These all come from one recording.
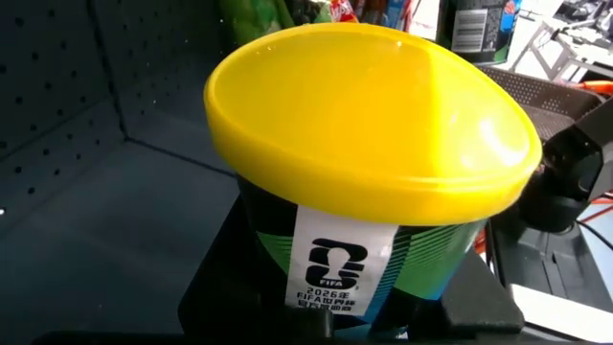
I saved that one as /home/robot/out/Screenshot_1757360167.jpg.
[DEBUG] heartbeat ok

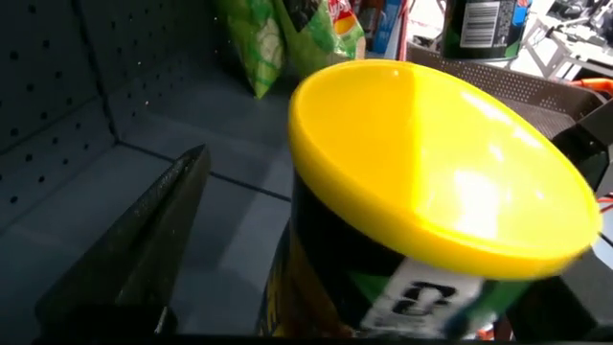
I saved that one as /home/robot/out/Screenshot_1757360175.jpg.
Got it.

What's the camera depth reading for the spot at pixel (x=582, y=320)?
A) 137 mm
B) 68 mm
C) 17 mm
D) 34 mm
B
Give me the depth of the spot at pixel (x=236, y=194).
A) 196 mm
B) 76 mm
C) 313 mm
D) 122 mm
C
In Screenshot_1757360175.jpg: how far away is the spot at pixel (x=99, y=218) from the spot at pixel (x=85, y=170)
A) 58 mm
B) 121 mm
A
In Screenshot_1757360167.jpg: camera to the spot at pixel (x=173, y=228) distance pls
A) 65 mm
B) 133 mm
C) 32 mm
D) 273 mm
D
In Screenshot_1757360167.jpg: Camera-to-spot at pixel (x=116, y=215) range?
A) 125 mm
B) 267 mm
B
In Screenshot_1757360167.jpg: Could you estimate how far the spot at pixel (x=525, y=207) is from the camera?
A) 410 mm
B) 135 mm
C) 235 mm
A
